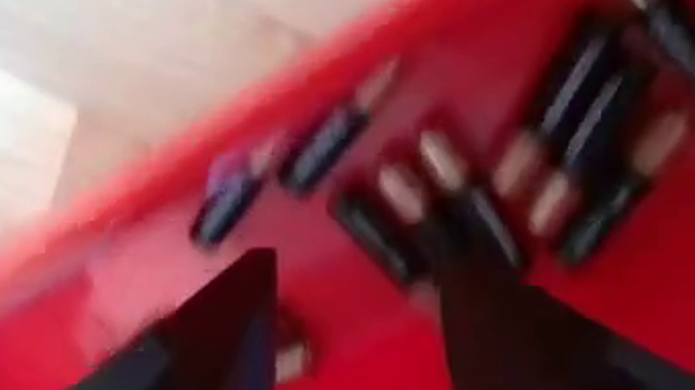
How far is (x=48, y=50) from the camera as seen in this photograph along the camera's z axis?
16.6cm

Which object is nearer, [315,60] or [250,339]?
[250,339]

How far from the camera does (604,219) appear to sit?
155mm

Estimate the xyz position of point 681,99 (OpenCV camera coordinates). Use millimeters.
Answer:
(70, -20, 144)

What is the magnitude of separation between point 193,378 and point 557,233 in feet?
0.383

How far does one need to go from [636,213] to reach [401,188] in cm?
5.4

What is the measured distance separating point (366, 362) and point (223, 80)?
8.9 centimetres

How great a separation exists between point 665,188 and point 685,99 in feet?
0.070

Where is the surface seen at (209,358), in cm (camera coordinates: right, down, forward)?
(-1.4, 1.6, 6.6)

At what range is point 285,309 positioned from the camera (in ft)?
0.614

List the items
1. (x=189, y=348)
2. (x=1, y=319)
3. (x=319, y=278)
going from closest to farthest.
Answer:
(x=189, y=348), (x=319, y=278), (x=1, y=319)

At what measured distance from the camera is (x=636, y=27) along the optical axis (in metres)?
0.138

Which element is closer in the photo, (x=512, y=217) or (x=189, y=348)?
(x=189, y=348)

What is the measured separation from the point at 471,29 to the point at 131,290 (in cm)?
12.3

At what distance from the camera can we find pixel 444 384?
0.624 feet

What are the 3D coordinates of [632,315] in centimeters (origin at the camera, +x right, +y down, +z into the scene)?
(7.0, 3.0, 17.0)

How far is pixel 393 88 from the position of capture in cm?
15.3

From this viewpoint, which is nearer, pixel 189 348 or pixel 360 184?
pixel 189 348

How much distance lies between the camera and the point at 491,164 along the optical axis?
0.158 m

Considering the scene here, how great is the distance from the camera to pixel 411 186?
0.534ft

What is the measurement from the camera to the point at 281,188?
16.9 cm

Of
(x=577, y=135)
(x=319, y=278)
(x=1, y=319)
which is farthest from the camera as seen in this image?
(x=1, y=319)

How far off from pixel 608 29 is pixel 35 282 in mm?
174
